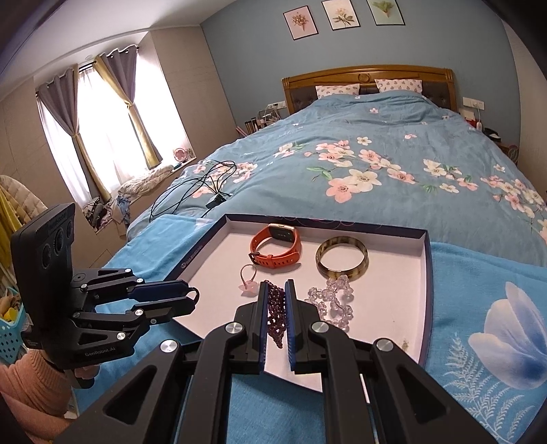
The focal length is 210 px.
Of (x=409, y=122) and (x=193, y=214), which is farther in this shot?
(x=409, y=122)

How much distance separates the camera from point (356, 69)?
4.638 ft

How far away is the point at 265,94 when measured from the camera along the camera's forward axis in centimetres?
215.3

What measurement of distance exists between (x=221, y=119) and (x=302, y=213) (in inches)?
103.53

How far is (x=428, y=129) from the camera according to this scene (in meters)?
0.766

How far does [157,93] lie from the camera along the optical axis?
71.81 inches

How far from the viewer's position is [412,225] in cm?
34.0

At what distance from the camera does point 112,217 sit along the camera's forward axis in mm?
1585

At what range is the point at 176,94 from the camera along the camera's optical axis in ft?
6.030

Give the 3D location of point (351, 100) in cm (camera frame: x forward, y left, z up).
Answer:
(141.7, -64.9, 114.7)

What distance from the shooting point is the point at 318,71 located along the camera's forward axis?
1626 mm

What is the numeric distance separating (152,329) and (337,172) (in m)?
0.516

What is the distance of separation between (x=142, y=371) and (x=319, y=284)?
0.645 feet

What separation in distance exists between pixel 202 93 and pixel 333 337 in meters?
2.922

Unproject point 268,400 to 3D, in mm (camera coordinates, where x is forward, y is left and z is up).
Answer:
(140, 5, -141)

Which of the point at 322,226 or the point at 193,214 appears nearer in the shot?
the point at 322,226

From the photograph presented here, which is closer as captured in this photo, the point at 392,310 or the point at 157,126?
the point at 392,310
